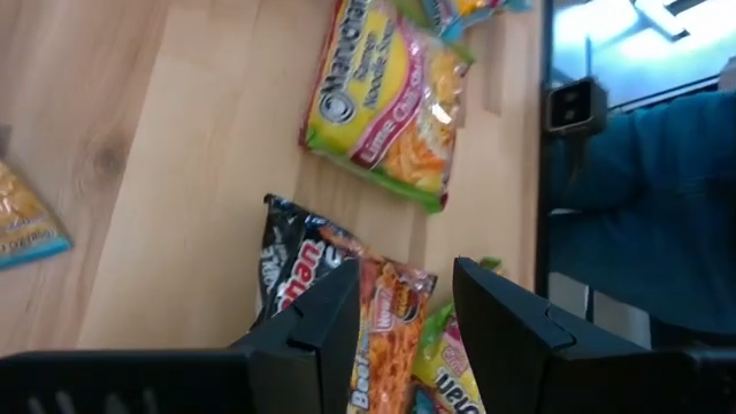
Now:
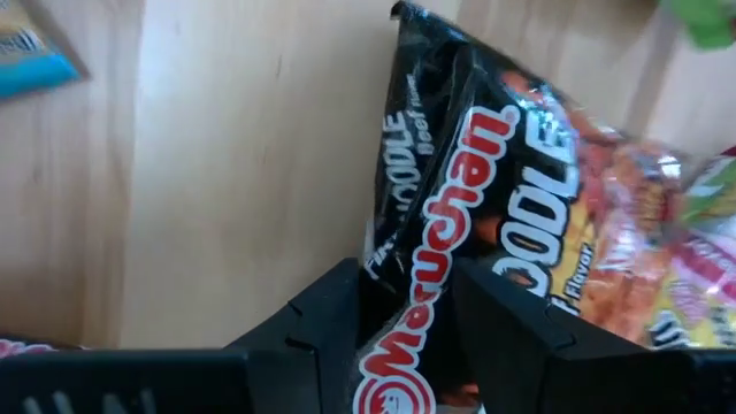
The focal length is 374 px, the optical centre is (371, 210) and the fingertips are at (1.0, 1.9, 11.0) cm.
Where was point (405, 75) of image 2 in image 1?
[272, 227]
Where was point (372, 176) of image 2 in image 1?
[254, 283]
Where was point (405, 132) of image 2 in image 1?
[274, 256]
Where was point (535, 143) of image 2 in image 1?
[329, 261]
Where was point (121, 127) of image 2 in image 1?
[88, 276]
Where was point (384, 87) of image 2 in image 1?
[260, 236]
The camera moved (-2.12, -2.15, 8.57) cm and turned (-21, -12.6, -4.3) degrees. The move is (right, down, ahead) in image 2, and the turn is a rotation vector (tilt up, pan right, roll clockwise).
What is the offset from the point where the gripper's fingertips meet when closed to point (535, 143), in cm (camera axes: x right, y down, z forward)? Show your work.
In image 1: (329, 261)
Lens distortion: small
With the camera's turn undone = (329, 261) rotated by (21, 12.6, 4.3) degrees = (414, 121)
Parallax in x = 414 - 535 = -121 px
Pixels from centre = 414 - 371 = 43 px
Depth = (focal length × move right - pixels from centre × move ahead) / parallax = (374 × (-2.12) - 43 × 8.57) / (-121) = (-792.88 - 368.51) / (-121) = -1161.39 / (-121) = 9.6 cm
Right of the camera = (x - centre x) × depth / focal length = (535 - 371) × 9.6 / 374 = 4.2 cm
Down from the camera = (y - centre y) × depth / focal length = (143 - 210) × 9.6 / 374 = -1.7 cm
Offset = (right, down, depth) - fingertips = (4.2, -1.7, 9.6) - (1.0, 1.9, 11.0) = (3.2, -3.6, -1.4) cm
Between the fingers? no
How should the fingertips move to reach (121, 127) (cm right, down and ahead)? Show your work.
In image 1: (88, 276)
Lens distortion: small
With the camera's turn undone = (88, 276) rotated by (21, 12.6, 4.3) degrees = (200, 121)
Parallax in x = 200 - 121 = 79 px
Pixels from centre = 200 - 371 = -171 px
Depth = (focal length × move right - pixels from centre × move ahead) / parallax = (374 × (-2.12) - (-171) × 8.57) / 79 = (-792.88 - (-1465.47)) / 79 = 672.59 / 79 = 8.5 cm
Right of the camera = (x - centre x) × depth / focal length = (121 - 371) × 8.5 / 374 = -5.7 cm
Down from the camera = (y - centre y) × depth / focal length = (127 - 210) × 8.5 / 374 = -1.9 cm
Offset = (right, down, depth) - fingertips = (-5.7, -1.9, 8.5) - (1.0, 1.9, 11.0) = (-6.7, -3.8, -2.5) cm
Between the fingers? no
